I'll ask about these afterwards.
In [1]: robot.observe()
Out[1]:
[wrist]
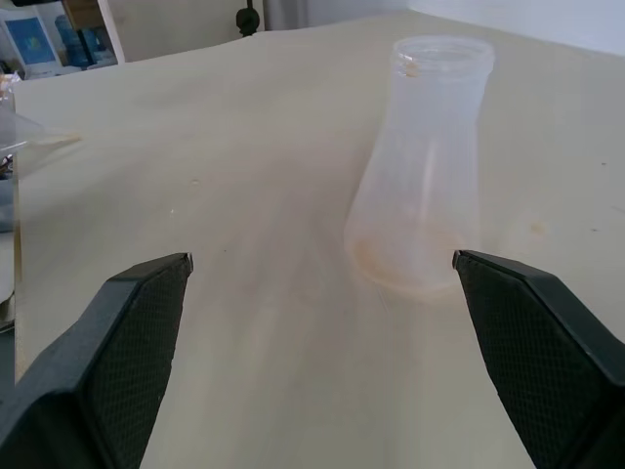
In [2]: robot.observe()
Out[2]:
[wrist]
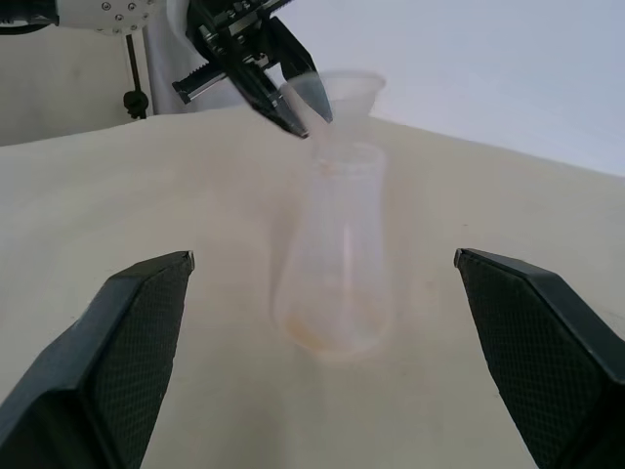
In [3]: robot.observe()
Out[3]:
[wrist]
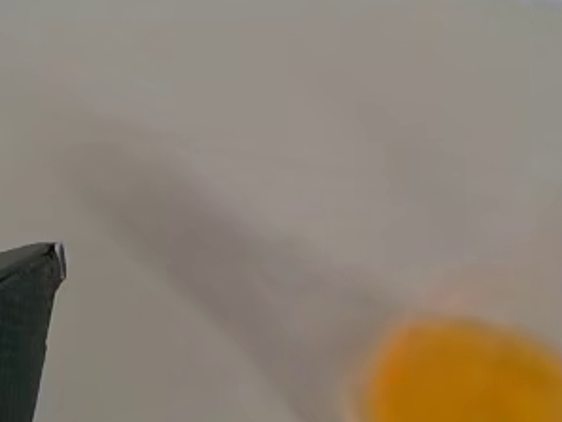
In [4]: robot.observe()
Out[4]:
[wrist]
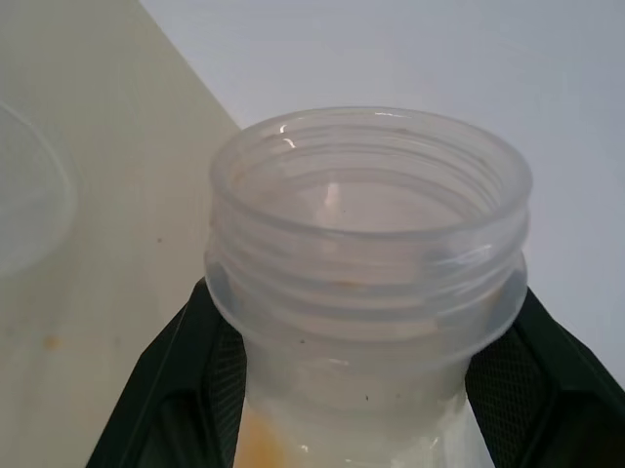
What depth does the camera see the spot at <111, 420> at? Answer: 58 millimetres.
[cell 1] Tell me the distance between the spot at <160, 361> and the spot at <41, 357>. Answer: 24 millimetres.
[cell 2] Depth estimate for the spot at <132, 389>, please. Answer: 66 millimetres.
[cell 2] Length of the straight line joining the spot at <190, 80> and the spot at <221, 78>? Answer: 21 millimetres.
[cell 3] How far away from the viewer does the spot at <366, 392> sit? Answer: 248 millimetres.
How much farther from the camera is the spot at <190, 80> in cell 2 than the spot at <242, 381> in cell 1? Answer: 66 millimetres.
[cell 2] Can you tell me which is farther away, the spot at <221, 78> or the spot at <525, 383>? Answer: The spot at <221, 78>.
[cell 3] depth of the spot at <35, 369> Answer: 92 millimetres.
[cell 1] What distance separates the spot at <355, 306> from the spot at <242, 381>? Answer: 76 millimetres.
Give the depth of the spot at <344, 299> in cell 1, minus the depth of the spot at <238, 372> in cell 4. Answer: 156 millimetres.
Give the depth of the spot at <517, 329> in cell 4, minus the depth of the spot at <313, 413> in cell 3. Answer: -173 millimetres.
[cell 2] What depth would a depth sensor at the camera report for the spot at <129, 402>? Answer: 65 millimetres.
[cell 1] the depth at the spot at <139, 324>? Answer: 70 millimetres.
